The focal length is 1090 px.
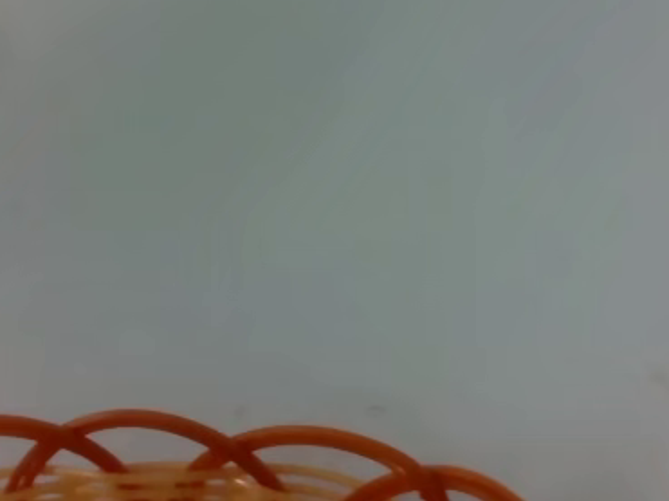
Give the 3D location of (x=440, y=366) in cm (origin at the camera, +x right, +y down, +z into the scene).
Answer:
(2.3, 2.5, 23.9)

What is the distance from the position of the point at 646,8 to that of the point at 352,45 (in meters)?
0.074

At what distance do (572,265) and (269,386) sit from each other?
73mm

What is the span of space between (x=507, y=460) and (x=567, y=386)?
0.021 meters

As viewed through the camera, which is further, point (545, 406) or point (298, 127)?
point (298, 127)

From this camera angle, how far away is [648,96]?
26.7 centimetres

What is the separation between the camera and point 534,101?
10.58 inches

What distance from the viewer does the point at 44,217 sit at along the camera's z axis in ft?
0.864

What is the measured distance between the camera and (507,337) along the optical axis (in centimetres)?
24.1

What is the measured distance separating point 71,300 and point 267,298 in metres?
0.046

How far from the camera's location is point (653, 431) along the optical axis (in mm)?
230

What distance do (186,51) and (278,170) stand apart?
0.149 feet

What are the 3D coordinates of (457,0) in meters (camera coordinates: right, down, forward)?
(0.032, -0.065, 0.284)

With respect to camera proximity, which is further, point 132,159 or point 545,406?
point 132,159

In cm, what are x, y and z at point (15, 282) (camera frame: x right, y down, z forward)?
(-7.5, 0.7, 25.6)

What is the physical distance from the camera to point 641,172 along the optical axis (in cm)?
25.8

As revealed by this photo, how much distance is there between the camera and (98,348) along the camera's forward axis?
9.71 inches

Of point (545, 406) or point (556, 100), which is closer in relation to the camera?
point (545, 406)

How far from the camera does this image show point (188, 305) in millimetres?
250

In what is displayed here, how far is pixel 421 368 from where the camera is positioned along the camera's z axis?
239 millimetres

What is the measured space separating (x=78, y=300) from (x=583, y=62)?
136mm
